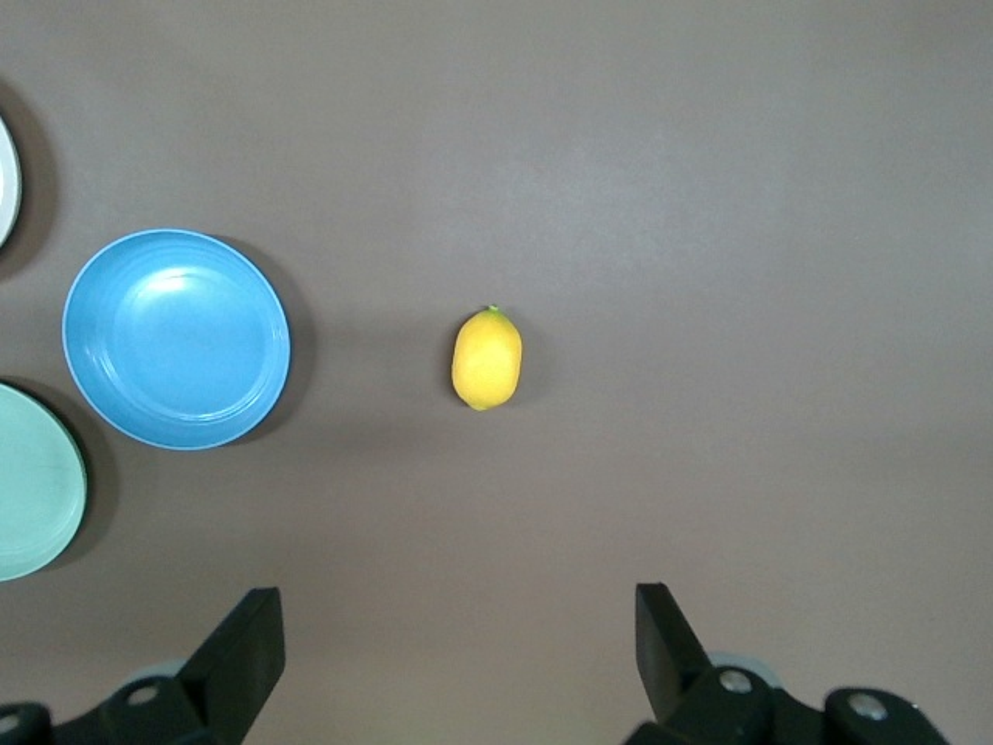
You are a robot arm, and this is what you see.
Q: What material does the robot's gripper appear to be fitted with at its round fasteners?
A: The round fasteners appear to be made of metal.
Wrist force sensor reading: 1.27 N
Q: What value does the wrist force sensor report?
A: The wrist force sensor reports 1.27 N.
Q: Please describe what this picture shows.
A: The picture shows a yellow lemon on a plain greyish surface, with a blue plate and parts of two other round dishes to the left and two black gripper fingers at the bottom.
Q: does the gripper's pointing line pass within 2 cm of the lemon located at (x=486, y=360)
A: Nope
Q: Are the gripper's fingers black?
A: Yes, they are black.
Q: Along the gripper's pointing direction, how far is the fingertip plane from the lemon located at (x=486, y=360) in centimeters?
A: About 36.1 cm
